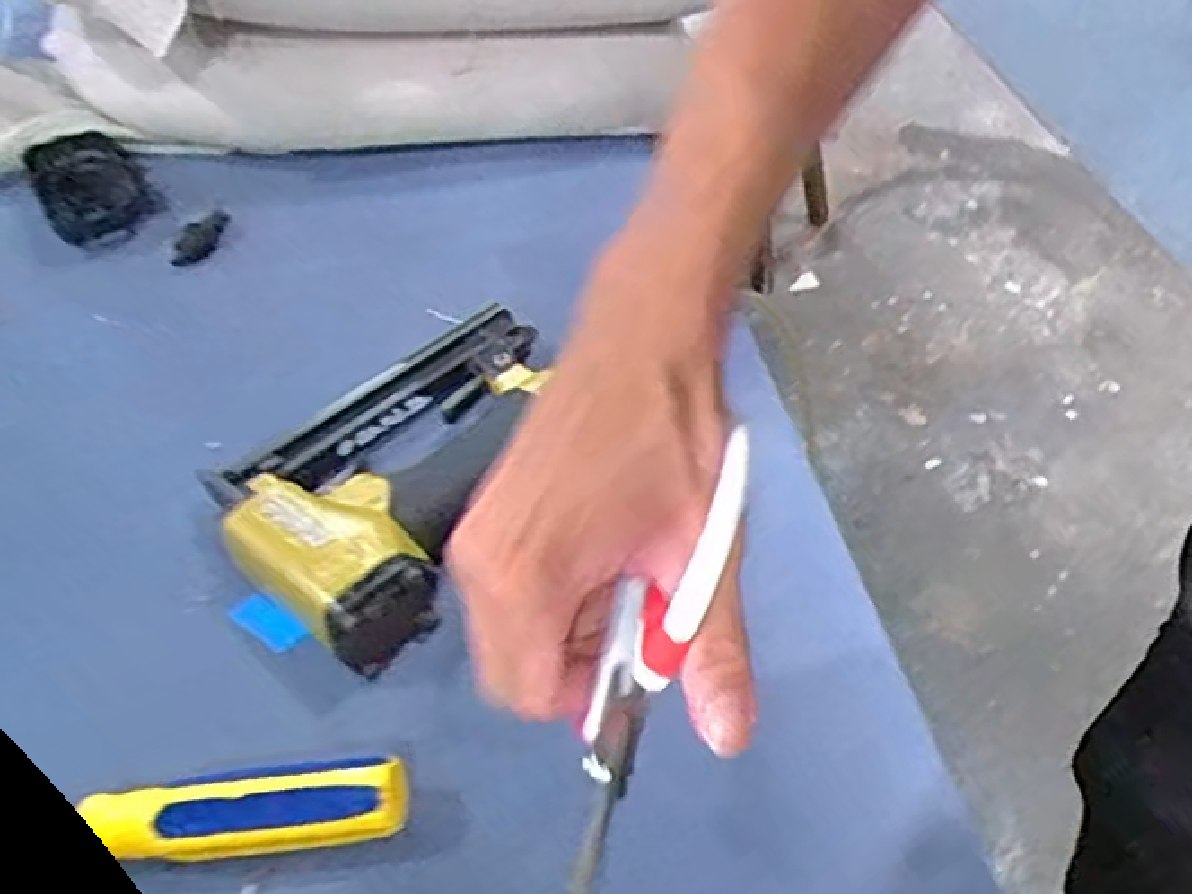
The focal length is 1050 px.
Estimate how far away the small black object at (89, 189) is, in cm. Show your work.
Edge pixels: (39, 204), (140, 166)
True size ≈ 7.1 cm
Size in pixels = √((140 - 39)² + (204 - 166)²) = 108 px
Distance from the camera = focal length × true size / size in pixels = 1050 × 7.1 / 108 = 69.0 cm
